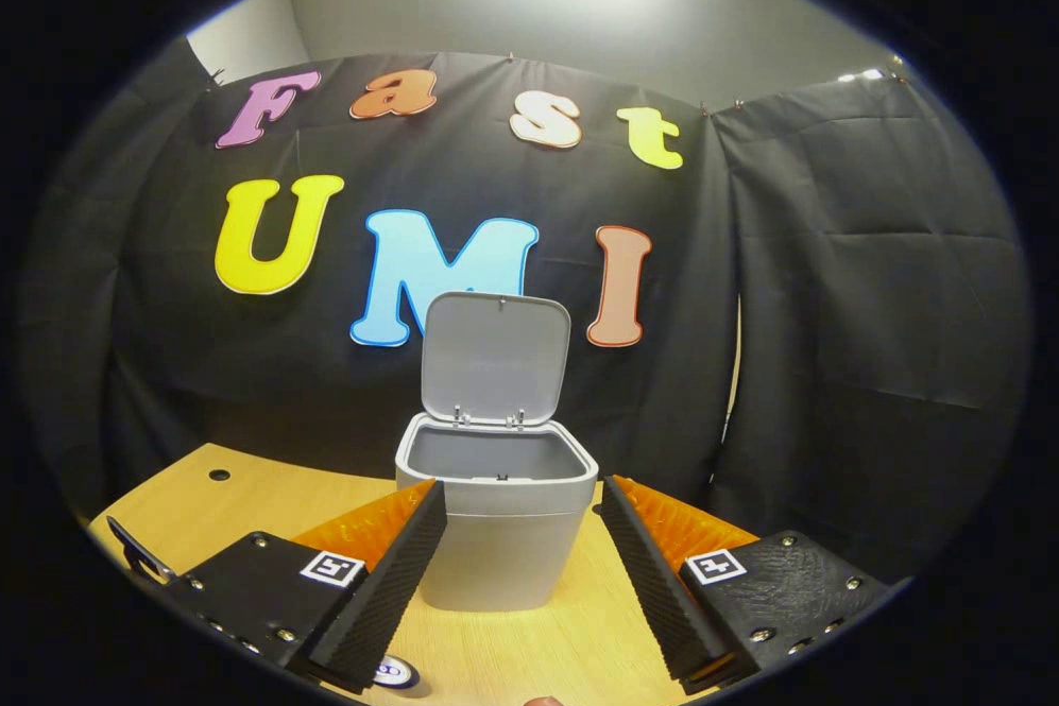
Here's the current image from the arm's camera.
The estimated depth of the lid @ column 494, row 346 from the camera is 18.2in.
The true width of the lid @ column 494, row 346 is 7.8in.
